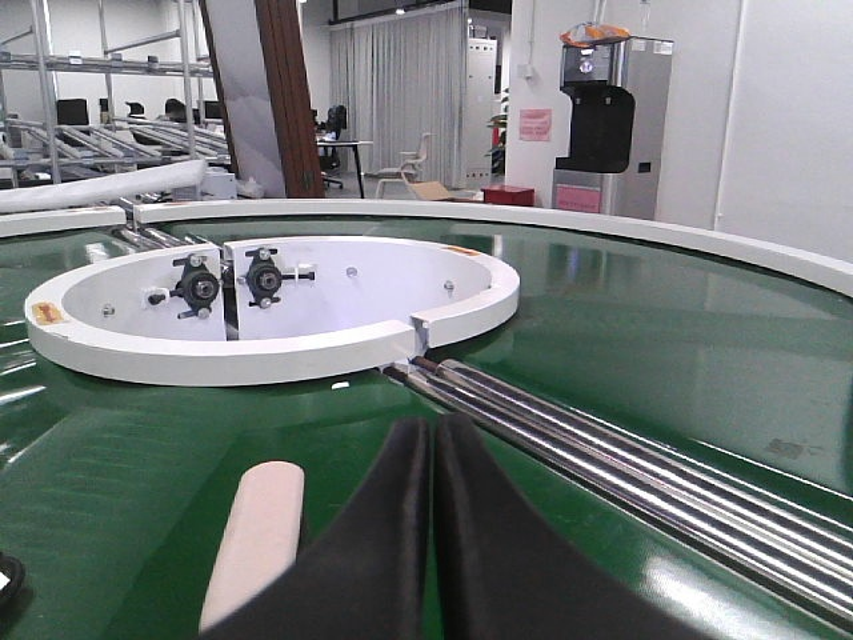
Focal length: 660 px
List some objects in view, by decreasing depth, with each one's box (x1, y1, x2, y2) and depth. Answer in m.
1. black plastic part: [245, 249, 283, 307]; 1.130 m
2. black plastic part: [172, 257, 220, 319]; 1.052 m
3. metal rod: [434, 360, 853, 584]; 0.568 m
4. metal rod: [395, 368, 853, 628]; 0.380 m
5. black plastic part: [0, 553, 25, 607]; 0.364 m

